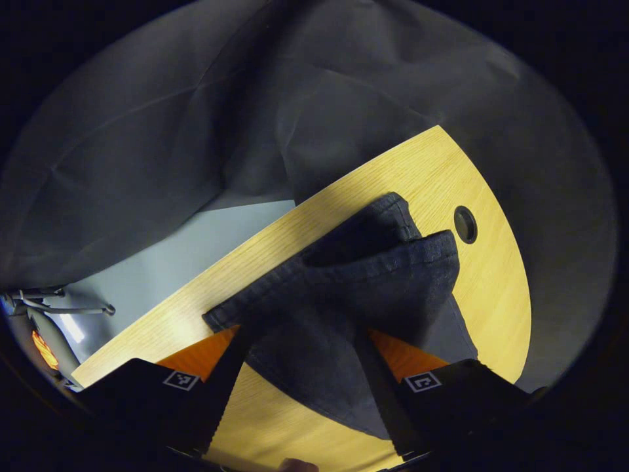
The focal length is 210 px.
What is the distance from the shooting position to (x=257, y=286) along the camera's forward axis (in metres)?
0.147

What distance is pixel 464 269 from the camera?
221 mm

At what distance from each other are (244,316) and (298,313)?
0.137ft

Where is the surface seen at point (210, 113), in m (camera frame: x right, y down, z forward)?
(-0.204, -0.282, 0.316)

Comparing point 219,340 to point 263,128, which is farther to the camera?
point 263,128

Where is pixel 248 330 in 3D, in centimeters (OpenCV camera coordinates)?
(-4.9, 8.0, 13.7)

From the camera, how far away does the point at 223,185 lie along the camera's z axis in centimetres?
69.1

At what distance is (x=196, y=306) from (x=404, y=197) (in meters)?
0.232

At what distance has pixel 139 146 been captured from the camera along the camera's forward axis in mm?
269

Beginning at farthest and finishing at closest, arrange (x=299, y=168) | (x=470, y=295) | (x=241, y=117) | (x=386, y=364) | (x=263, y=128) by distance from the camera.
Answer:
(x=299, y=168) > (x=263, y=128) > (x=241, y=117) > (x=470, y=295) > (x=386, y=364)

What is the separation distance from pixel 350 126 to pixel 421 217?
37.6 centimetres

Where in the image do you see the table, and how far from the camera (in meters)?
[474,275], 0.226 meters

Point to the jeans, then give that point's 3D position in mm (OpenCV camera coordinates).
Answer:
(356, 288), at (35, 49, 163)

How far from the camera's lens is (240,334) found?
12.6 cm

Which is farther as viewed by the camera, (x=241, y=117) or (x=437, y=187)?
(x=241, y=117)

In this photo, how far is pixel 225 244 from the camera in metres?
0.884

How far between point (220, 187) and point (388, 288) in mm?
708

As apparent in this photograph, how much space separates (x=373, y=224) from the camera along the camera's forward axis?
0.185 m

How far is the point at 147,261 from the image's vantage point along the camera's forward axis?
29.67 inches
